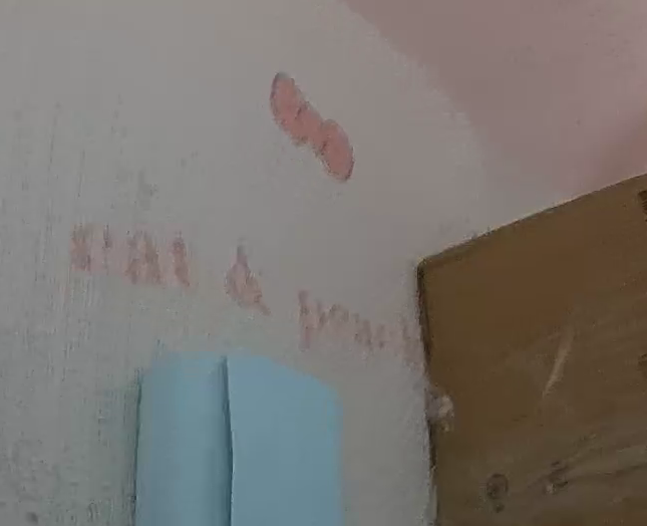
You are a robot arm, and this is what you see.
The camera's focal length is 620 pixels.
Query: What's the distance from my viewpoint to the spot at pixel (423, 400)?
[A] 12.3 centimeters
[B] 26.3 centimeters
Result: B
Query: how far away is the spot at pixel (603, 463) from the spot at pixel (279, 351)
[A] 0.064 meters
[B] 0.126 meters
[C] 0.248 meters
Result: B
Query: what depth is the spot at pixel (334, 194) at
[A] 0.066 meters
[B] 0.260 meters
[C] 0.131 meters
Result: B
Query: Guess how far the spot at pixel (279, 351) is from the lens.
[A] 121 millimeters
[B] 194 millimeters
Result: B
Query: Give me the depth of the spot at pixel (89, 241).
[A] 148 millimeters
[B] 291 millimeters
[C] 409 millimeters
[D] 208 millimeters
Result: A
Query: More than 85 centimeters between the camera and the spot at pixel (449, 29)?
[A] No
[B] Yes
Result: A
